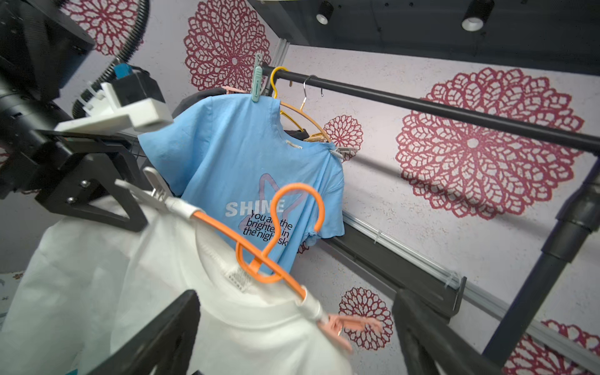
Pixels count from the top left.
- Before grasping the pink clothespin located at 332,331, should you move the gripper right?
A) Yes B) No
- A
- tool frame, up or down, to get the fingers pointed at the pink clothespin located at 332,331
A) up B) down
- B
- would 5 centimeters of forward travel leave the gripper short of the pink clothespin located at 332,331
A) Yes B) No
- A
